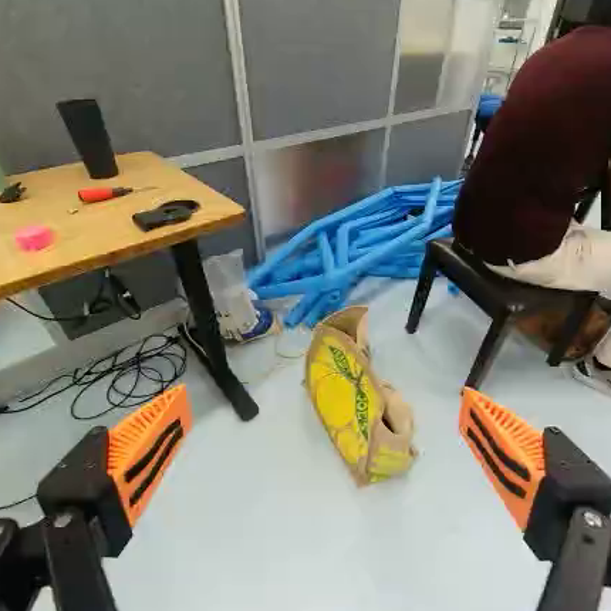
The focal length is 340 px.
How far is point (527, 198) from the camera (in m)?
0.884
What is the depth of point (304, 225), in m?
1.759
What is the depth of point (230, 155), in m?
1.303
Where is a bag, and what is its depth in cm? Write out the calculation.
Pixel: (355, 409)
Edge pixels: (323, 320), (391, 478)
Span in the image = √((391 − 323)² + (478 − 320)²) = 172 px
Real span ≈ 50.3 cm
Distance from the camera = focal length × real span / span in the image = 340 × 50.3 / 172 = 99.4 cm
